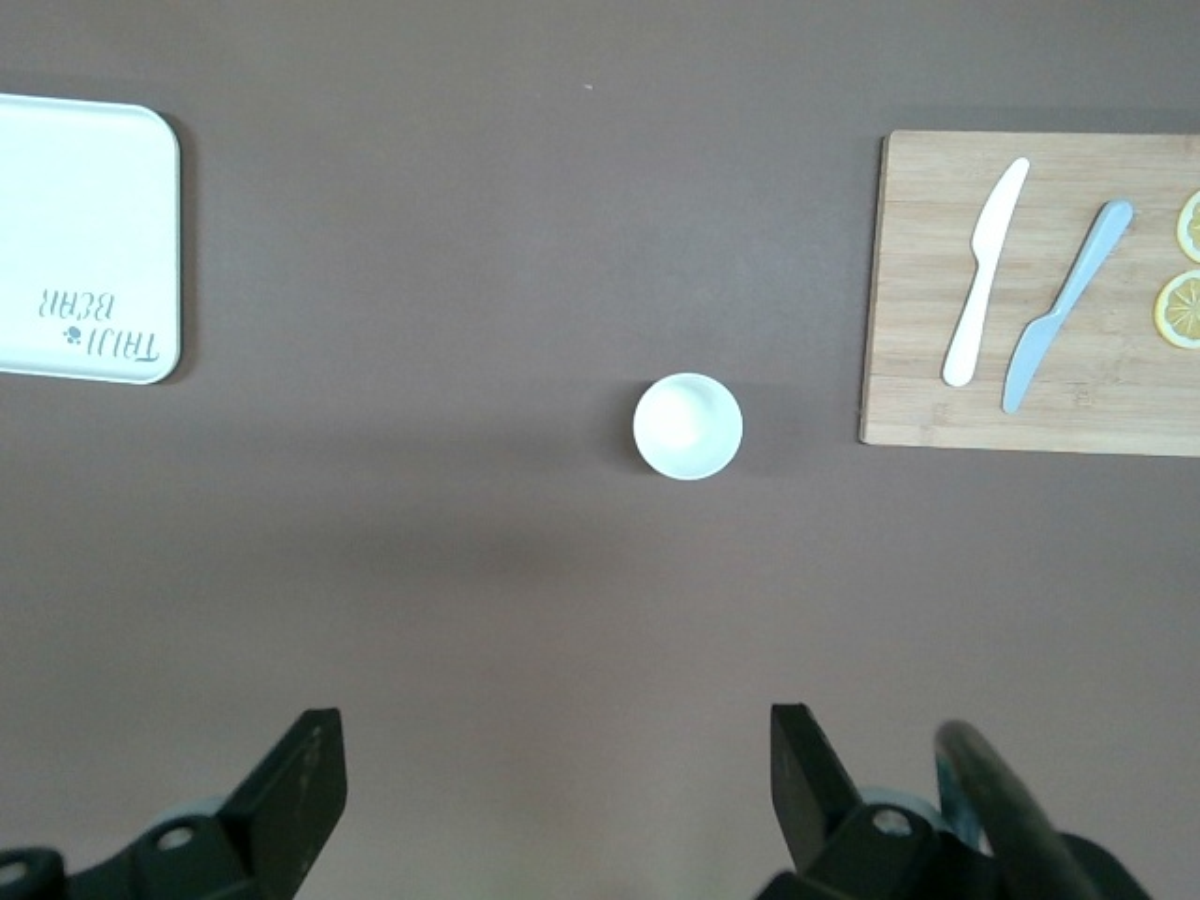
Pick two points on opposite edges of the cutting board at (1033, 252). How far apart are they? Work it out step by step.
True size ≈ 24.1 cm
Endpoints: (1028, 450), (1036, 134)
Size in the image = √((1036 - 1028)² + (450 - 134)²) = 316 px
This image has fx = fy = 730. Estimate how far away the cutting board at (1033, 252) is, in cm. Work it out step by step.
Depth = focal length · true size / size in the image = 730 · 24.1 / 316 = 55.7 cm
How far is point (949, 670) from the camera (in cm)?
61.6
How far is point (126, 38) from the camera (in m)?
0.57
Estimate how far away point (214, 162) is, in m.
0.58
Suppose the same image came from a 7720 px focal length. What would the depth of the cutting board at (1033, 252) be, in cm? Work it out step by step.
Depth = focal length · true size / size in the image = 7720 · 24.1 / 316 = 588.8 cm
